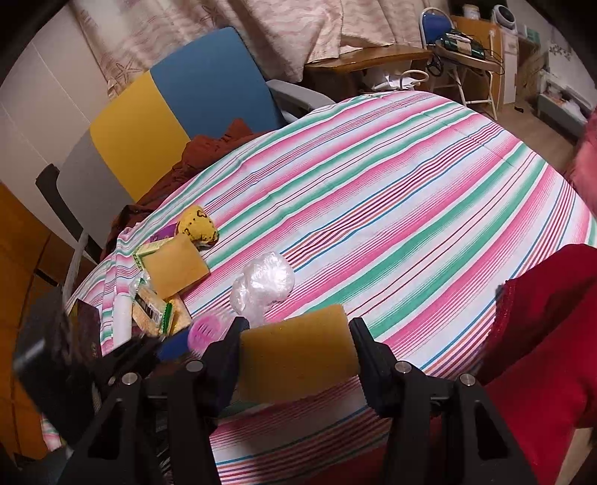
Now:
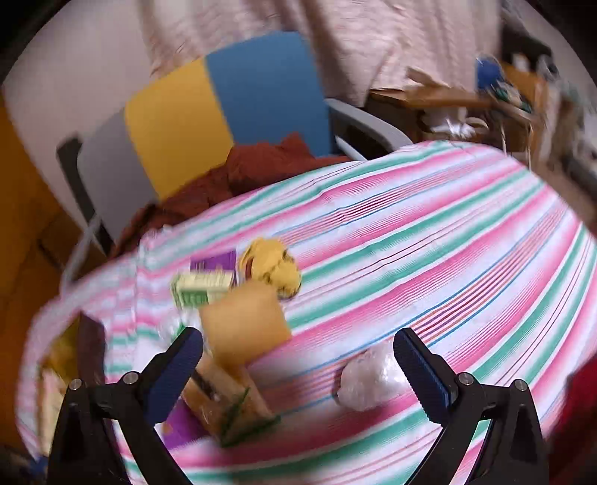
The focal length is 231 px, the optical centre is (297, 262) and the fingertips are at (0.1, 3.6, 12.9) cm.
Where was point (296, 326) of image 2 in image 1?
[214, 264]
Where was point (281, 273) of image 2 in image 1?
[196, 226]
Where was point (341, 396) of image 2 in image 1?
[232, 302]
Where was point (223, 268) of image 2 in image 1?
[169, 236]
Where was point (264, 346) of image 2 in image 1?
[188, 280]
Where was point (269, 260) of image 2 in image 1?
[187, 219]
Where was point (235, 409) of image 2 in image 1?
[164, 320]
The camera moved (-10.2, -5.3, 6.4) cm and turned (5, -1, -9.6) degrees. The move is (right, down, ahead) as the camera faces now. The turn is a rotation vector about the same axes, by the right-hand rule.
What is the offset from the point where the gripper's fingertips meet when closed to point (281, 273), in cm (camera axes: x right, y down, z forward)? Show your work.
Match in image 1: (196, 226)
Lens distortion: too large to triangulate
Depth ≈ 21.6 cm
Right of the camera = (x - centre x) × depth / focal length = (281 - 297) × 21.6 / 231 = -1.5 cm
Down from the camera = (y - centre y) × depth / focal length = (273 - 262) × 21.6 / 231 = 1.0 cm
Offset = (right, down, depth) - fingertips = (-1.5, 1.0, 21.6) - (0.1, 3.6, 12.9) = (-1.6, -2.6, 8.7) cm
If I closed now, would that point be between the fingertips? no
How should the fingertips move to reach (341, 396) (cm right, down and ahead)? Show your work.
Match in image 1: (232, 302)
Lens distortion: too large to triangulate
Depth ≈ 15.4 cm
Right of the camera ≈ 3.5 cm
Down from the camera ≈ 10.4 cm
Offset = (right, down, depth) - fingertips = (3.5, 10.4, 15.4) - (0.1, 3.6, 12.9) = (3.4, 6.8, 2.5) cm
If I closed now, would that point be between the fingertips? no
